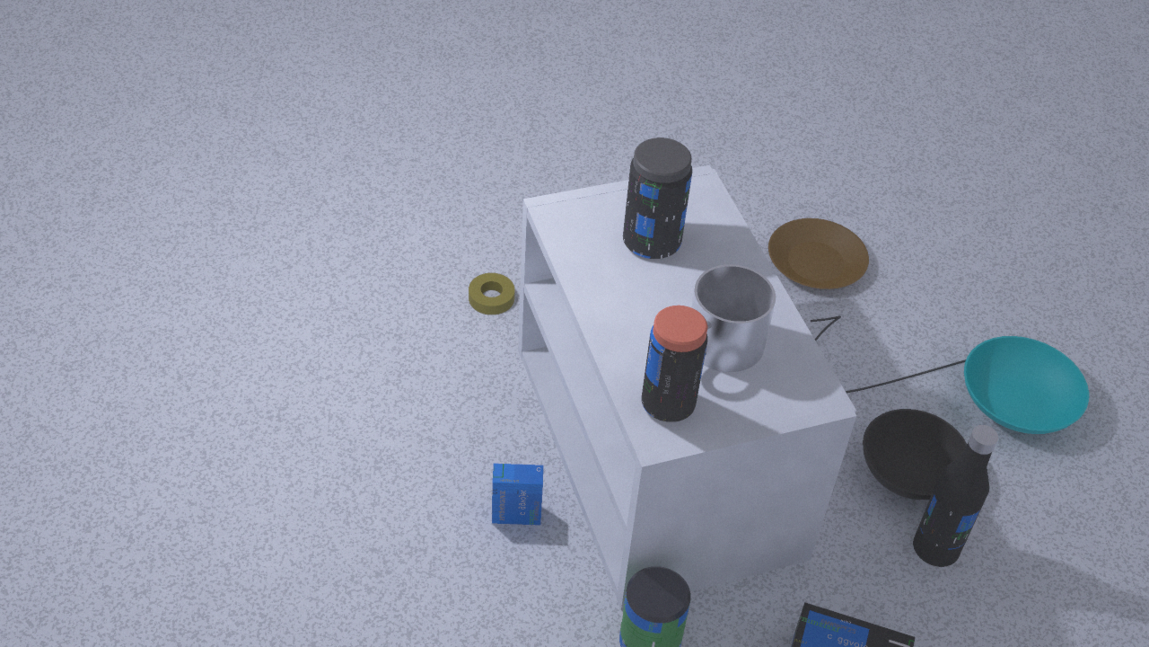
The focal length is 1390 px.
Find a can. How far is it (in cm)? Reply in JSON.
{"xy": [654, 608], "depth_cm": 156.0}
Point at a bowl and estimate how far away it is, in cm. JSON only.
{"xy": [1025, 385], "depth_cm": 195.8}
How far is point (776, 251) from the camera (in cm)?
209.9
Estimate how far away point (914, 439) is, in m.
1.87
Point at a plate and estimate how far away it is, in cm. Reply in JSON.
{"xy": [818, 253], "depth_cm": 211.7}
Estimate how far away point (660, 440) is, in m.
1.50
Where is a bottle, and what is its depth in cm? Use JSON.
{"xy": [956, 501], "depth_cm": 165.1}
